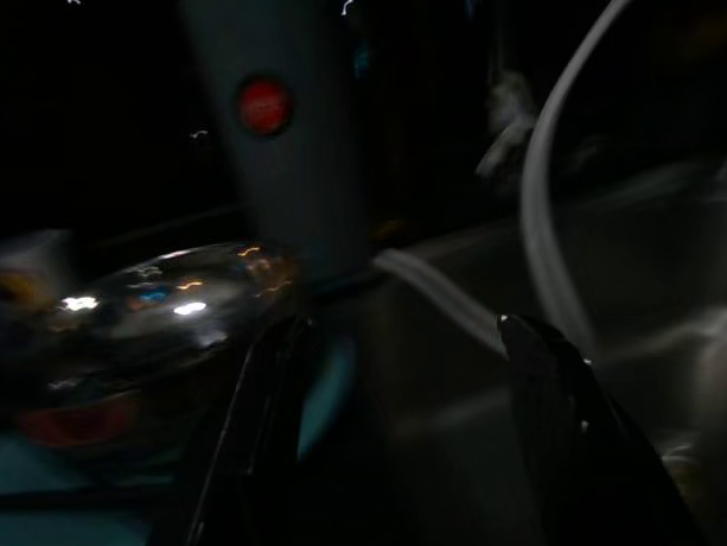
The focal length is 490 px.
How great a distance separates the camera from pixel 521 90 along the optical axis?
502mm

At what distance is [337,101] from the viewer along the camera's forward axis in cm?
40.1

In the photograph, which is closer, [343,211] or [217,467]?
[217,467]

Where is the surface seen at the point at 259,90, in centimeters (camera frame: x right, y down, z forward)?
(-8.3, -14.5, 38.6)

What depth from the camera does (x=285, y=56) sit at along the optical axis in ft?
1.234

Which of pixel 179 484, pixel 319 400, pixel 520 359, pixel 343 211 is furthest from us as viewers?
pixel 343 211

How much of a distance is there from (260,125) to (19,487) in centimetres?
28.8

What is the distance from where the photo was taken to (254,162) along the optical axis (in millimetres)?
412

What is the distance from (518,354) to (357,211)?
0.348 metres

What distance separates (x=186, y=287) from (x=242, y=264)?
41 mm

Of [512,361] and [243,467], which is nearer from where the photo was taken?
[243,467]

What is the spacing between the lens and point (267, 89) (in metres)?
0.384

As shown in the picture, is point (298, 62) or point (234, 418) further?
point (298, 62)

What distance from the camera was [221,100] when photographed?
400mm

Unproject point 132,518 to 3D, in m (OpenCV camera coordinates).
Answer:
(-0.107, 0.114, 0.225)

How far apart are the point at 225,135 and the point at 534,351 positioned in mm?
376

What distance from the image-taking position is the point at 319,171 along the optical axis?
411mm

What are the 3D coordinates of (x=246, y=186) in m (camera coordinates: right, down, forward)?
(-0.103, -0.076, 0.429)

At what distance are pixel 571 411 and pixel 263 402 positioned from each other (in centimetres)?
4.7

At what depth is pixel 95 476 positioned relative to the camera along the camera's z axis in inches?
9.66

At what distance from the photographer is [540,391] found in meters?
0.085

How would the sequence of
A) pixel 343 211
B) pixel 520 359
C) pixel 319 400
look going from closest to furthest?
pixel 520 359 → pixel 319 400 → pixel 343 211

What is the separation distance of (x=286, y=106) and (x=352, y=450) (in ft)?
0.872
